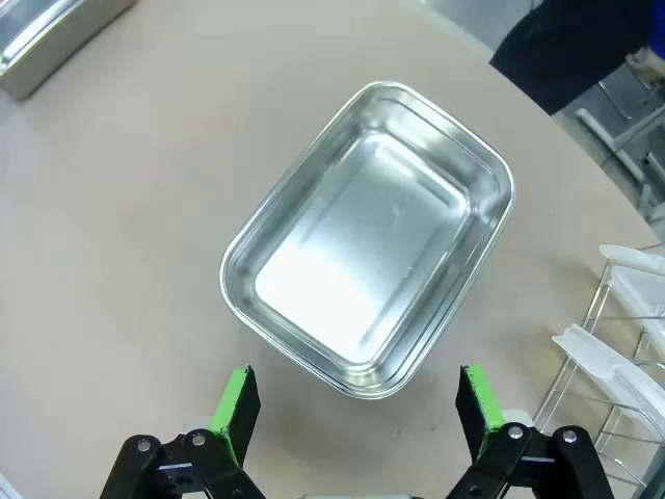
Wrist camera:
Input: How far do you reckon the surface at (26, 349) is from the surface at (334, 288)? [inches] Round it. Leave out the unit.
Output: 10
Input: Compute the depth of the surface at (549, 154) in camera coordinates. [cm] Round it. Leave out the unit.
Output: 31
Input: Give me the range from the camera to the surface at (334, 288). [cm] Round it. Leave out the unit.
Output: 26
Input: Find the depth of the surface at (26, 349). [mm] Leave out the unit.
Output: 227
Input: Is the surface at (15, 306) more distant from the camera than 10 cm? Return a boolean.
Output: True
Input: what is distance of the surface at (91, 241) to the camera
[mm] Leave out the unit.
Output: 249
